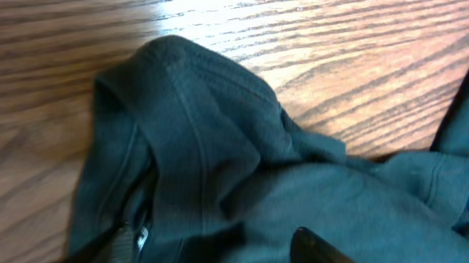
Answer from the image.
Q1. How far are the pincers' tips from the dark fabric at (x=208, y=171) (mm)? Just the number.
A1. 30

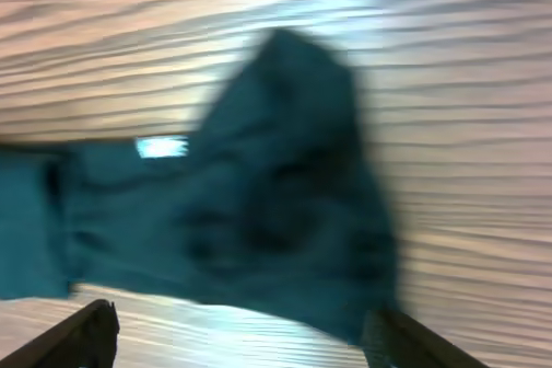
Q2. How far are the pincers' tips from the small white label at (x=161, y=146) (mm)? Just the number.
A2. 146

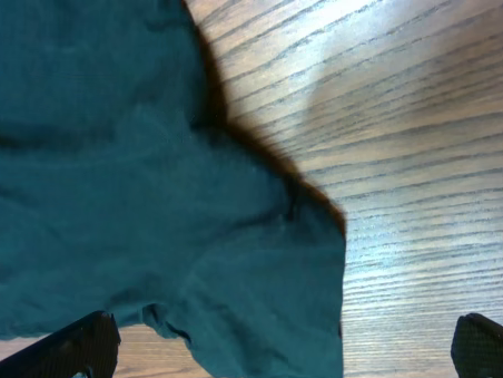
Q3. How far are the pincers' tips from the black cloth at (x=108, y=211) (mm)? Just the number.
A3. 201

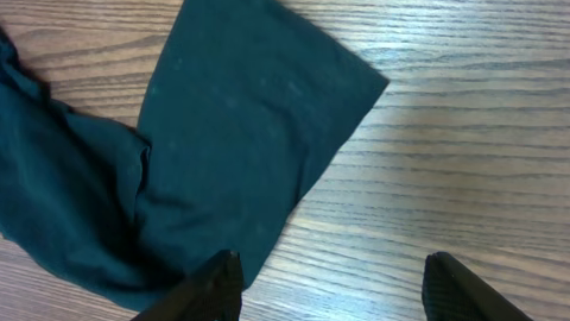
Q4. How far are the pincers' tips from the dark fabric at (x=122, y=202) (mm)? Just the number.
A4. 244

